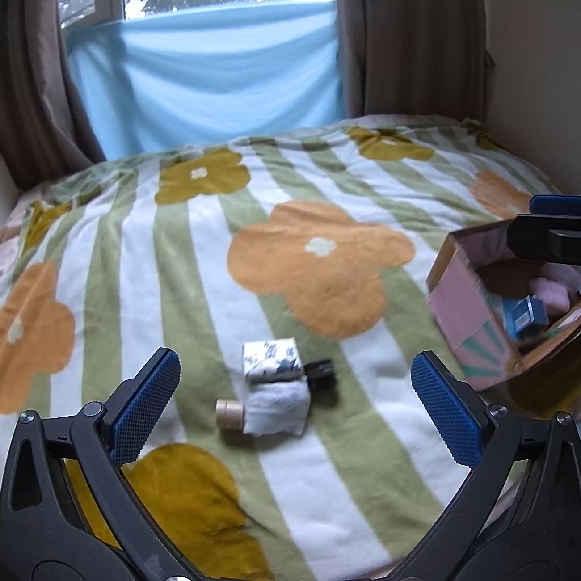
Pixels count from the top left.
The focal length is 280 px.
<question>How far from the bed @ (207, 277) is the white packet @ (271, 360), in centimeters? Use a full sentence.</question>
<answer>distance from the white packet to the bed is roughly 17.4 centimetres</answer>
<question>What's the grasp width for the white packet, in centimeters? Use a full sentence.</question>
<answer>In reality, the white packet is 6.2 centimetres wide.</answer>
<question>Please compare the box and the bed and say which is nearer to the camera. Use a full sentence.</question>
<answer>Comparing the box with the bed, the nearer to the camera is the box.</answer>
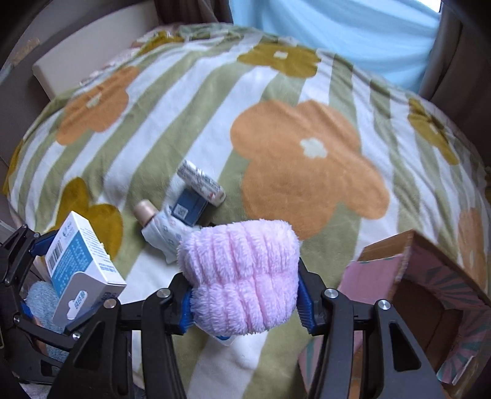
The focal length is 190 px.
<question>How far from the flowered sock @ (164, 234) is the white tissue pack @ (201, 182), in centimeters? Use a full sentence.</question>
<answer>distance from the white tissue pack to the flowered sock is roughly 8.6 centimetres</answer>
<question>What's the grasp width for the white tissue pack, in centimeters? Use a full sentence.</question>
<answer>In reality, the white tissue pack is 2.5 centimetres wide.</answer>
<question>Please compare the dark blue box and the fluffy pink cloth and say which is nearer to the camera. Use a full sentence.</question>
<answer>Comparing the dark blue box with the fluffy pink cloth, the nearer to the camera is the fluffy pink cloth.</answer>
